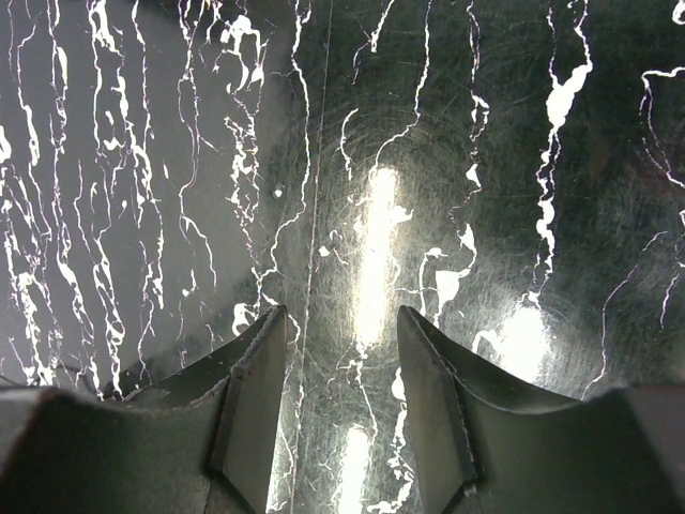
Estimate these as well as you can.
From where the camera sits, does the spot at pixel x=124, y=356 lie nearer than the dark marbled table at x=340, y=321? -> no
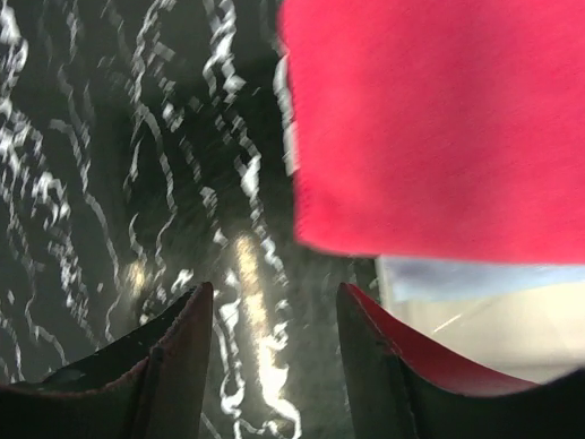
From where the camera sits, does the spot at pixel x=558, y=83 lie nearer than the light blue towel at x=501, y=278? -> yes
